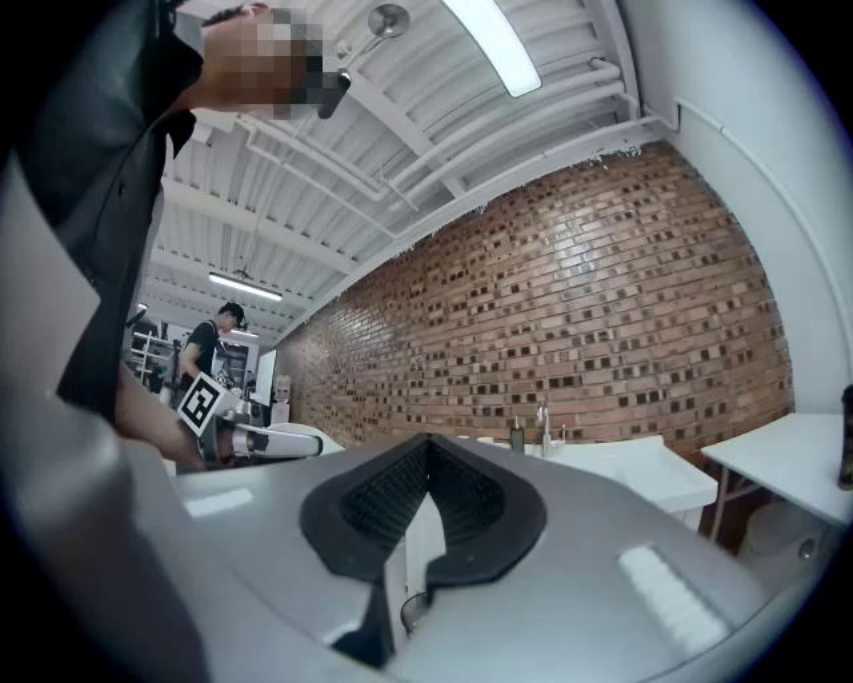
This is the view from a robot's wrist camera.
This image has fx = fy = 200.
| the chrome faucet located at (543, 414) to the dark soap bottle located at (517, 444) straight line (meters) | 0.193 |
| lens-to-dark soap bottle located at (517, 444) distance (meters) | 0.813 |
